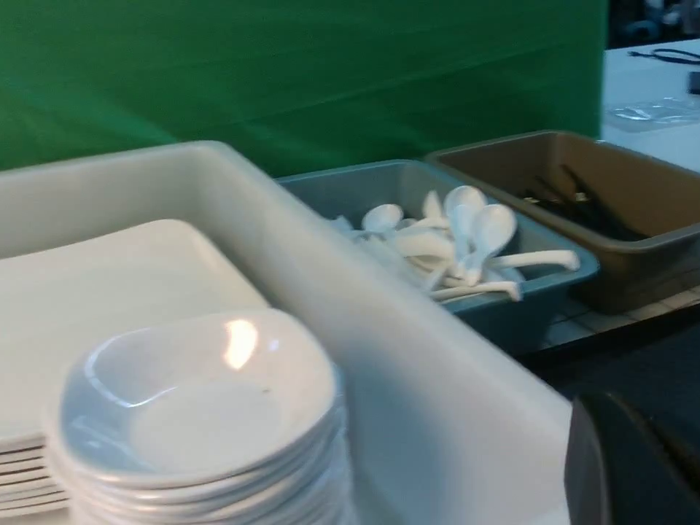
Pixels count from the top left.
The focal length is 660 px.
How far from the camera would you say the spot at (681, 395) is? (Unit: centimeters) 49.8cm
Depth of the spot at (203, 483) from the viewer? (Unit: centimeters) 25.3cm
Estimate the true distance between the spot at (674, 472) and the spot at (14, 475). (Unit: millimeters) 381mm
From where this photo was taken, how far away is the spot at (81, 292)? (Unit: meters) 0.517m
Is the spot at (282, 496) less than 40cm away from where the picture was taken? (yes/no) yes
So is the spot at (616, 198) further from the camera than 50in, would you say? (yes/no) no
